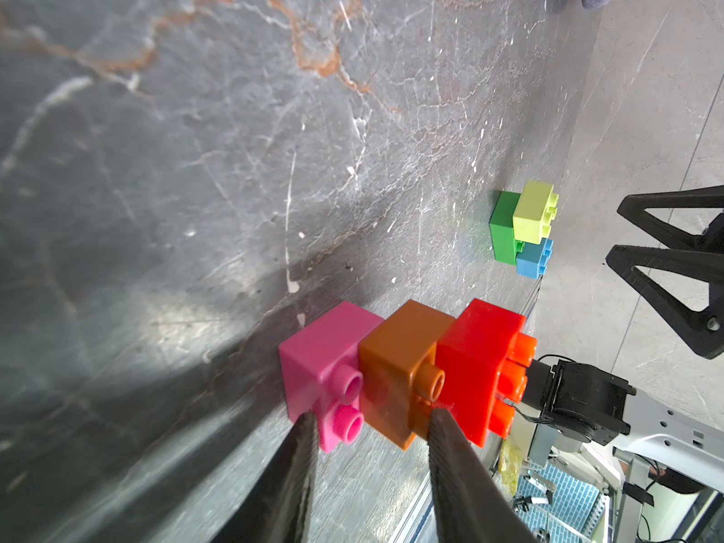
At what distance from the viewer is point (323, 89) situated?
0.274 ft

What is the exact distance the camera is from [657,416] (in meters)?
0.36

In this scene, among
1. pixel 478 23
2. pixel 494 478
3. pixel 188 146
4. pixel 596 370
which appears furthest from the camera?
pixel 494 478

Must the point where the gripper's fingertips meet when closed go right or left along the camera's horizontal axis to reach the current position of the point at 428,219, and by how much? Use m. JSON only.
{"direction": "right", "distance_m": 0.031}

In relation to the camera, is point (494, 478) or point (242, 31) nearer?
point (242, 31)

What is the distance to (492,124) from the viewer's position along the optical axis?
19.5 centimetres

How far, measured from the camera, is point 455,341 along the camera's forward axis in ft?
0.32

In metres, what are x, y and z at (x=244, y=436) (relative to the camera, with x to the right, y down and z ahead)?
(-0.036, 0.047, 0.096)

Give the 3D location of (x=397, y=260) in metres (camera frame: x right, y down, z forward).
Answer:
(0.017, -0.005, 0.141)

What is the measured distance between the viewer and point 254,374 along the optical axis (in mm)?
92

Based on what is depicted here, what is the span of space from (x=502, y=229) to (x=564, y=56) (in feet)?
0.74

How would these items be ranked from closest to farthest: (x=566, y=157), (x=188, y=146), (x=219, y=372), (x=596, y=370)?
(x=188, y=146), (x=219, y=372), (x=596, y=370), (x=566, y=157)

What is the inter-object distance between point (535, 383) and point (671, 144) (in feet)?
1.53

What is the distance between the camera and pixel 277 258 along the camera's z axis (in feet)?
0.28

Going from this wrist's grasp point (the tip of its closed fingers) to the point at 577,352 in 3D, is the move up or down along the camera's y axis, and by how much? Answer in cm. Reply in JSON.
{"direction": "down", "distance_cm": 13.1}

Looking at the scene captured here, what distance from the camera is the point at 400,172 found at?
124mm

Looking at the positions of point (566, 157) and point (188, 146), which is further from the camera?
point (566, 157)

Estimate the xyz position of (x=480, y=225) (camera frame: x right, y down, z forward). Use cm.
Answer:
(9.3, -3.4, 23.3)

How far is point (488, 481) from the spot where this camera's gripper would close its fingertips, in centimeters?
3.7

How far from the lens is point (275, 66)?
2.80 inches

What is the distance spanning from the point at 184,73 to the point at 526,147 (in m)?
0.31

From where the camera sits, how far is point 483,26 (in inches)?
5.86

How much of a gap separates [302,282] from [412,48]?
89 mm

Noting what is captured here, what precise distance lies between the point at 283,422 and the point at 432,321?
0.06 m

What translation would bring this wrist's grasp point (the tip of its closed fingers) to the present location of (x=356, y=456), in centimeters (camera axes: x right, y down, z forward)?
(-0.6, 4.2, 6.4)

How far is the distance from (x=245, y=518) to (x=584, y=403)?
1.584ft

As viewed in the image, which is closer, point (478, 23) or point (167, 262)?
point (167, 262)
